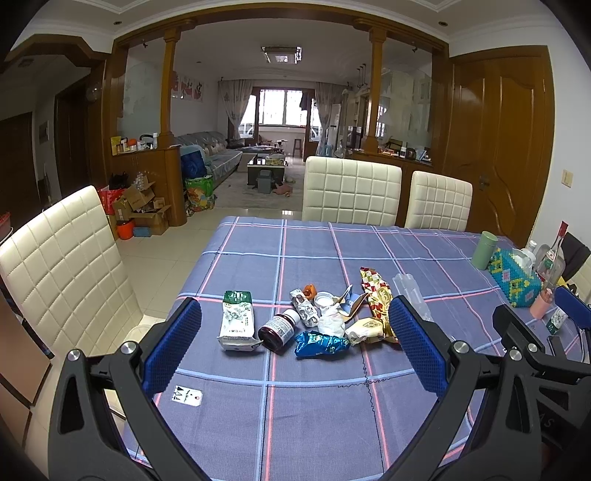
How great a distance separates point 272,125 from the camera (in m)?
4.889

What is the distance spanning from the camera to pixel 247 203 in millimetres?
3018

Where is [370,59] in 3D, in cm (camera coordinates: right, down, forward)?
(134.4, -318.3, 296.9)

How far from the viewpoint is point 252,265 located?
529 millimetres

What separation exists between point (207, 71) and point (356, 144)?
378.1cm

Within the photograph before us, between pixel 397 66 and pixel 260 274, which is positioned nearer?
pixel 260 274

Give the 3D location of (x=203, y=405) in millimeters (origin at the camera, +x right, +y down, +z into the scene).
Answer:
(-124, 227, 227)

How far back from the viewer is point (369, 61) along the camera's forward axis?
3044 mm

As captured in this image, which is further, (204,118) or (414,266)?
(204,118)

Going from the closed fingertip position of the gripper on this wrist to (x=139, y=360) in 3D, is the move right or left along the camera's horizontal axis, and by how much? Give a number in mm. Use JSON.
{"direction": "left", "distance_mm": 57}

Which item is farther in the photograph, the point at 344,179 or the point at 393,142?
the point at 393,142

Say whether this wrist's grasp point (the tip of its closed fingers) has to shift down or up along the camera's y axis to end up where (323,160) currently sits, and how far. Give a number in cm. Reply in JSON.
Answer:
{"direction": "up", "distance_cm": 32.0}

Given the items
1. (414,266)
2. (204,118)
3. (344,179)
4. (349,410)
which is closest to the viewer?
(349,410)

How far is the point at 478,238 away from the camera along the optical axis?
77.0 centimetres

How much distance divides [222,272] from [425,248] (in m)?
0.614

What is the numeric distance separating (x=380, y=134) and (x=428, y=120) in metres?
0.624

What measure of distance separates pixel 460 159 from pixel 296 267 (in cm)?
208.2

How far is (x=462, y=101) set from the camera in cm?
143.6

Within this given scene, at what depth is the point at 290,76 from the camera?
451.3cm

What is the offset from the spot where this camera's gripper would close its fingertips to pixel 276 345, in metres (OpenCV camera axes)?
(-0.028, 0.130, 0.189)

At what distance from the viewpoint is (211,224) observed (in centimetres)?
241.6

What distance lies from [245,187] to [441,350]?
3.812 metres

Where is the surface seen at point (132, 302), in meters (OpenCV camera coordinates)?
(-0.563, 0.223, 0.622)

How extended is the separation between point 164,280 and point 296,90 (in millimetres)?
5209

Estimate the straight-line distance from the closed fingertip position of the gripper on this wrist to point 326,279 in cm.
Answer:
38.0

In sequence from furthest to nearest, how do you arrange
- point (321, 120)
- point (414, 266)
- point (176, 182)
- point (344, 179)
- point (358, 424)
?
point (321, 120) > point (176, 182) > point (344, 179) > point (414, 266) > point (358, 424)

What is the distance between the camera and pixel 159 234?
6.932ft
